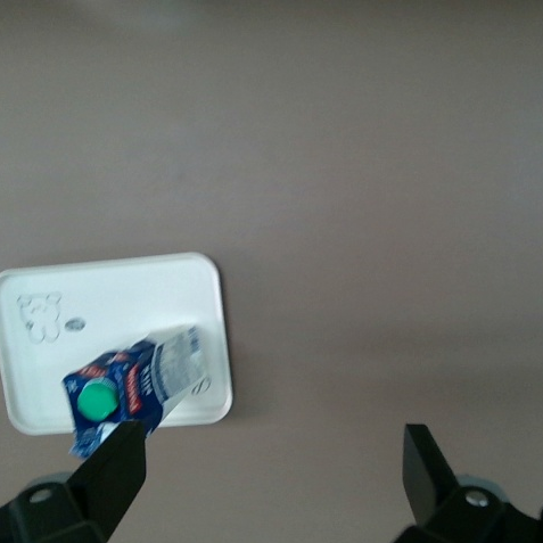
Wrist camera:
you're the gripper. is the milk @ 136,388 less than 690 millimetres from your fingertips?
Yes
